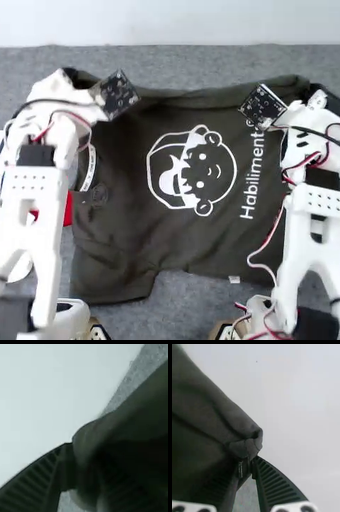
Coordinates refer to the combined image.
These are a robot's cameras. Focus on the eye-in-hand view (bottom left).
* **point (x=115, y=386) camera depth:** 0.419 m
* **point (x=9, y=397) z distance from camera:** 0.374 m
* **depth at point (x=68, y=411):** 0.420 m
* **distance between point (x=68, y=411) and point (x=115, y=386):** 0.075 m
